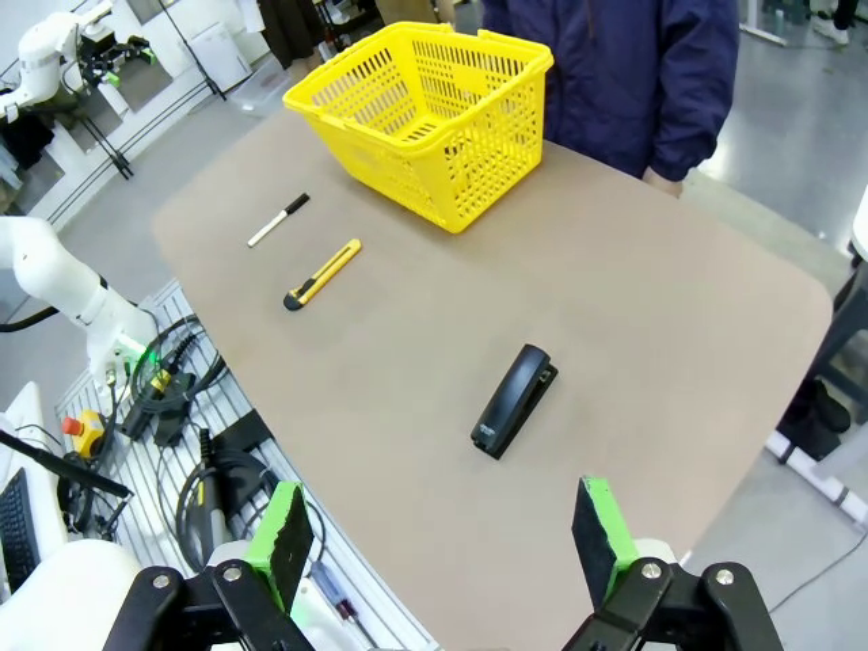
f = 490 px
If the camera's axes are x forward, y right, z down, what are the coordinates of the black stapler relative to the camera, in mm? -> (482, 97, 36)
